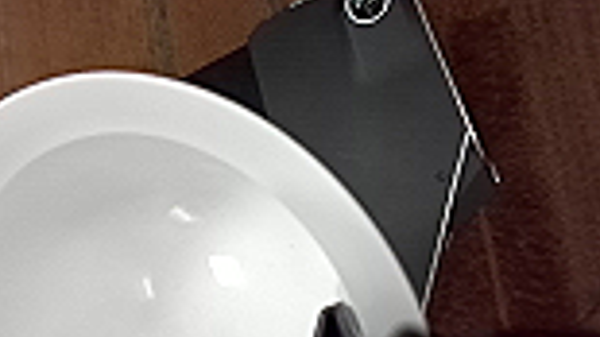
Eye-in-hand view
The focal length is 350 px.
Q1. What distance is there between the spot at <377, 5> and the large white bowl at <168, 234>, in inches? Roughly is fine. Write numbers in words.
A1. fourteen inches

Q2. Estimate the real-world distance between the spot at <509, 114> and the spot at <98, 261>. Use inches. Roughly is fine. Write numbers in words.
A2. twenty-five inches

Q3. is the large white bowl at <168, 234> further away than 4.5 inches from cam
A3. yes

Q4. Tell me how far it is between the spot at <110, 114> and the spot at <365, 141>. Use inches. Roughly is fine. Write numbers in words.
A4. twelve inches

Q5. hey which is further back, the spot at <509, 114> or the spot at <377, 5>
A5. the spot at <509, 114>

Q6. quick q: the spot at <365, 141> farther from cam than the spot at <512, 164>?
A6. no

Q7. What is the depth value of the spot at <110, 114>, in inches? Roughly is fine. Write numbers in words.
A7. five inches

